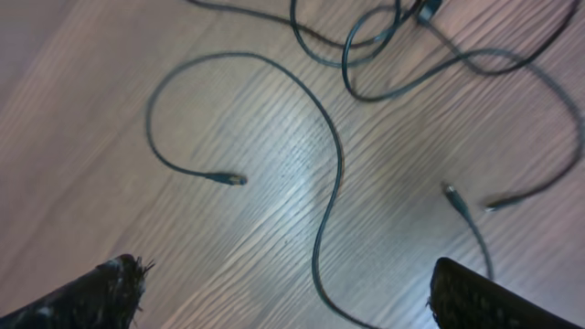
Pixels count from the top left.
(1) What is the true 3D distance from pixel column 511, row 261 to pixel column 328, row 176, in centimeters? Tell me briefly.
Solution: The 3D distance between pixel column 511, row 261 and pixel column 328, row 176 comes to 20.8 cm.
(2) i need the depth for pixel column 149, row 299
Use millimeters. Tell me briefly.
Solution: In camera coordinates, pixel column 149, row 299 has a depth of 372 mm.
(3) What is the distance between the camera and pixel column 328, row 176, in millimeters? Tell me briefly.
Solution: The camera is separated from pixel column 328, row 176 by 335 mm.
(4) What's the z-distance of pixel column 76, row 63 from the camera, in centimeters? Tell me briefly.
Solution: Along the camera's viewing axis, pixel column 76, row 63 is 38.8 cm out.
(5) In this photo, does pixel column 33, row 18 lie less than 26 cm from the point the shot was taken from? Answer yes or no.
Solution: No
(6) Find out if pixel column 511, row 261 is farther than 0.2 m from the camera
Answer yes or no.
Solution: Yes
